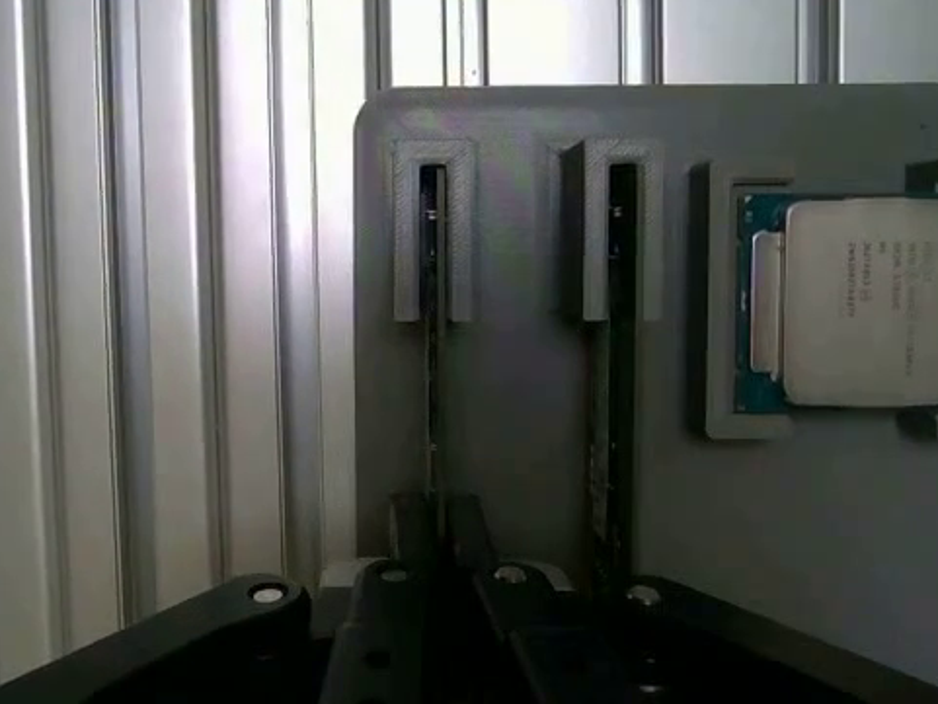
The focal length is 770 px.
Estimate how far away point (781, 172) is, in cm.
15.3
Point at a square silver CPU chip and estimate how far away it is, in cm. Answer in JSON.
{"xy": [878, 268], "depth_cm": 14.5}
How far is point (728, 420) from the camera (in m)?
0.151
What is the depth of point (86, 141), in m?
0.177
